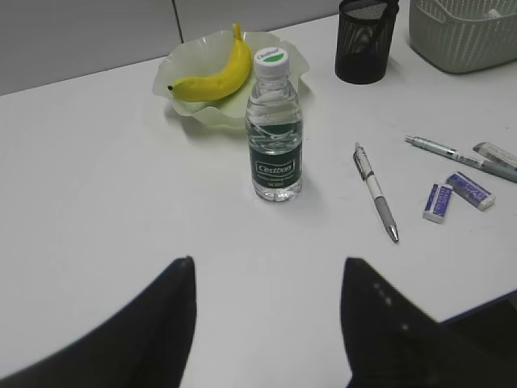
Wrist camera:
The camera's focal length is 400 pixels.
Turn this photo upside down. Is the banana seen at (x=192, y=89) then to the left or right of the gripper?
Right
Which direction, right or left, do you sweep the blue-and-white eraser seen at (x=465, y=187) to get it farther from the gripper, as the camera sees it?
Right
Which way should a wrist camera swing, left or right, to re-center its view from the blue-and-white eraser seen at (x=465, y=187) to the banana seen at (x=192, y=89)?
Left
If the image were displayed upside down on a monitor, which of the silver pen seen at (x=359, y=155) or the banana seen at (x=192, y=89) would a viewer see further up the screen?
The silver pen
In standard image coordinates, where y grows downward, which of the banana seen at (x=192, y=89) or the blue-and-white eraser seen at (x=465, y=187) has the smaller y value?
The banana
